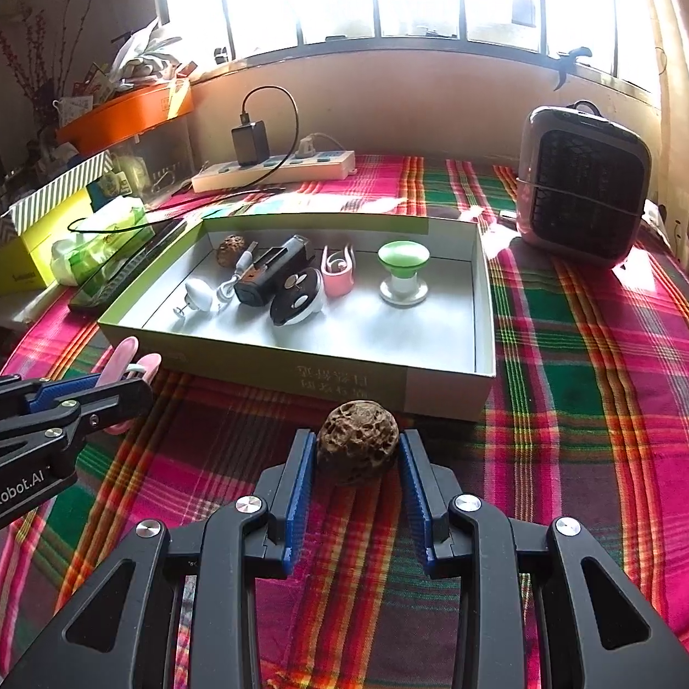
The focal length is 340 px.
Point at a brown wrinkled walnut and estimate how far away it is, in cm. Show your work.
Position in the image: (357, 449)
Edges: (317, 442), (398, 442)
Size in the image = 398 − 317 = 81 px
True size ≈ 2.7 cm
Depth = focal length × true size / size in the image = 340 × 2.7 / 81 = 11.3 cm
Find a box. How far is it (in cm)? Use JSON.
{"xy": [411, 387], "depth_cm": 14.7}
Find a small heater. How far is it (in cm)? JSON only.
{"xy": [581, 186], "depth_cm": 19.8}
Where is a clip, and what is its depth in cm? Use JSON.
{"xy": [121, 364], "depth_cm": 13.5}
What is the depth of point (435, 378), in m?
0.139
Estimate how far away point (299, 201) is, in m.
0.357
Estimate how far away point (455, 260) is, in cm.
25.0
